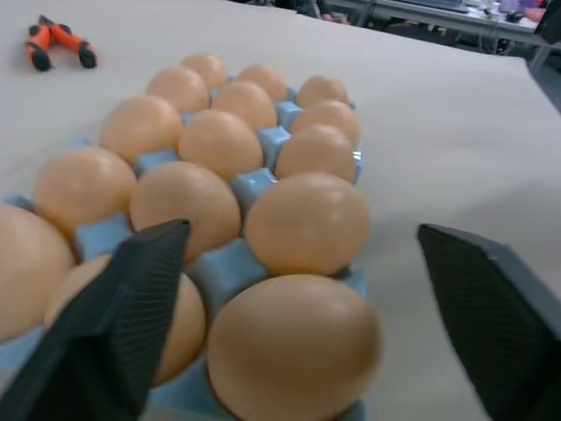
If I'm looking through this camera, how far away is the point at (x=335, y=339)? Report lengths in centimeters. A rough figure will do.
9 cm from the camera.
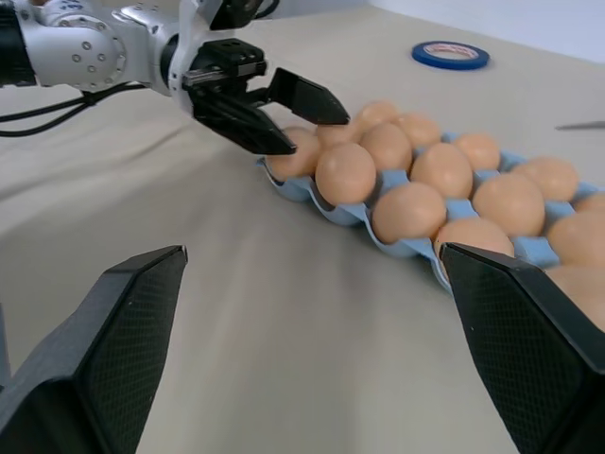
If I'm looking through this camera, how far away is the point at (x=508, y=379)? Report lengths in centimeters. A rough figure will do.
7 cm from the camera.
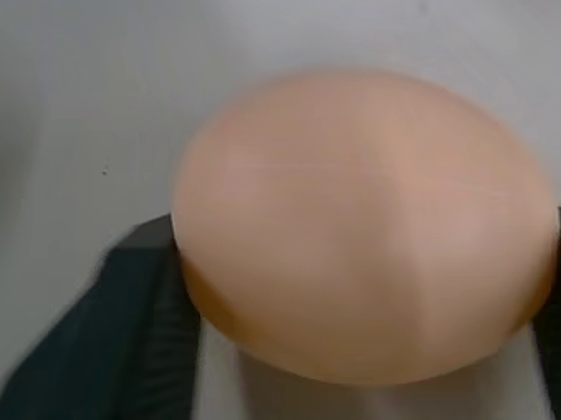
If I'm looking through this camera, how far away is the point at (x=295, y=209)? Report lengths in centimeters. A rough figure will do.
7 cm from the camera.
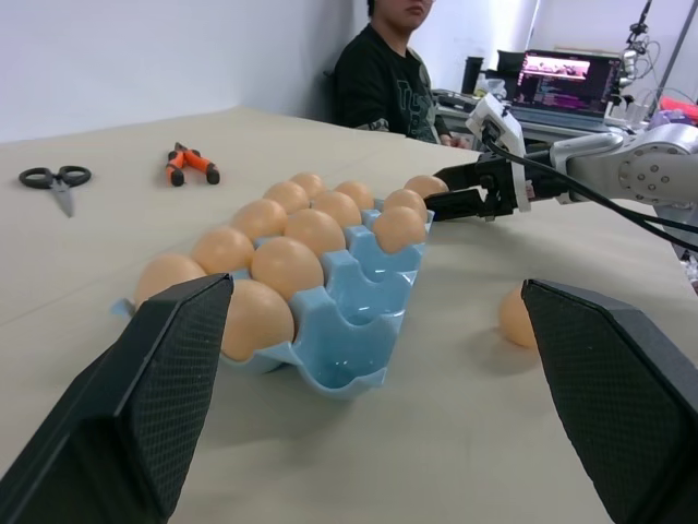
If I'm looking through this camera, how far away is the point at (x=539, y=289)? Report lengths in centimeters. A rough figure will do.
10 cm from the camera.
